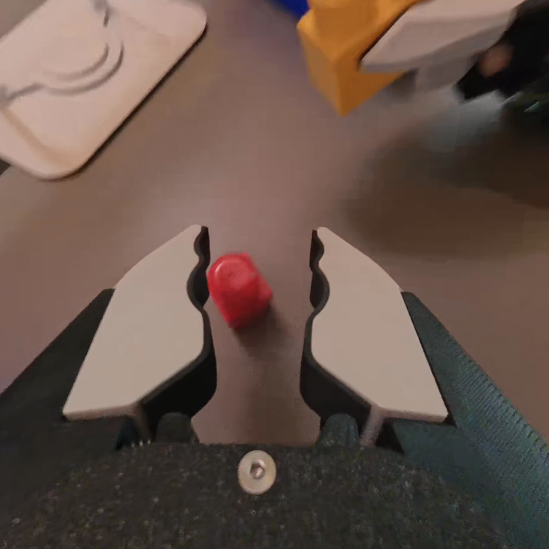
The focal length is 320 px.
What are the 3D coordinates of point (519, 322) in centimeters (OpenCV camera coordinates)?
(16.0, 3.0, 21.8)

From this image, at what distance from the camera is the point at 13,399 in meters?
0.062

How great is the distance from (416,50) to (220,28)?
25.3 cm

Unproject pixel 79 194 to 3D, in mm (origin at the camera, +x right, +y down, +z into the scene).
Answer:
(-155, -64, 240)

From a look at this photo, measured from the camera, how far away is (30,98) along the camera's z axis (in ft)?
0.859

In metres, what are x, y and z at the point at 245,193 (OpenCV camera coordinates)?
(-0.024, -0.064, 0.243)

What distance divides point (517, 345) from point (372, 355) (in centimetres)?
19.3

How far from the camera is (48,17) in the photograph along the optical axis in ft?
0.956

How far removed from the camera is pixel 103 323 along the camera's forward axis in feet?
0.258

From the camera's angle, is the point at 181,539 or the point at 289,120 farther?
the point at 289,120

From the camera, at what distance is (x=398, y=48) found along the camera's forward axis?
129mm

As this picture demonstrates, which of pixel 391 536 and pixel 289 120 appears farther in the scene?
pixel 289 120

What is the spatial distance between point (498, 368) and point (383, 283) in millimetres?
164

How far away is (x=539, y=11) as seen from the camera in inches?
4.76

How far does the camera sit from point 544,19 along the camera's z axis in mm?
129

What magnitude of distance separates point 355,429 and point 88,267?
0.731ft

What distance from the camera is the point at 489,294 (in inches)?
8.79

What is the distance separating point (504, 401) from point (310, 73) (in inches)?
6.73

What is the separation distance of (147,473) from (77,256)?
219 millimetres

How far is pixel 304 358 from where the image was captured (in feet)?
0.248
